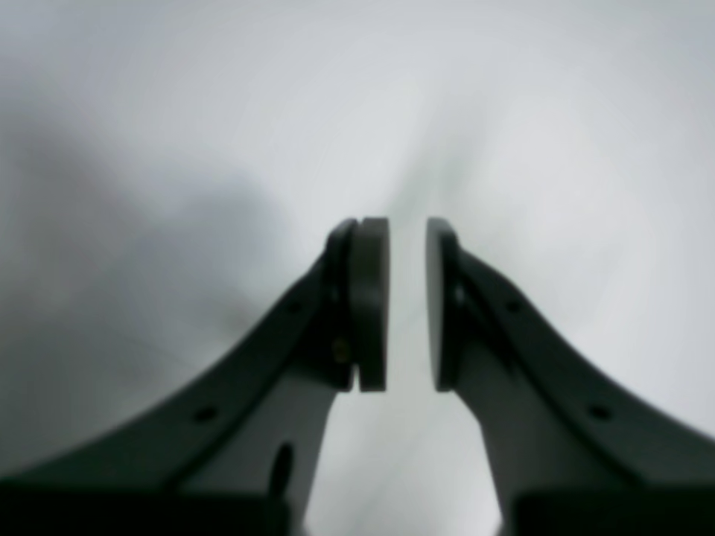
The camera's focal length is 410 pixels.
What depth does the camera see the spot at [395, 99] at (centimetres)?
25.2 cm
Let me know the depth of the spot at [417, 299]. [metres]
0.223 m
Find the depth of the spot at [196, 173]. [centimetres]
23.7 cm
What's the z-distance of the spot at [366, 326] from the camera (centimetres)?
9.1 cm
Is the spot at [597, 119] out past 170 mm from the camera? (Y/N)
Y
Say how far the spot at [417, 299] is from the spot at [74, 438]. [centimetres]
17.6 cm
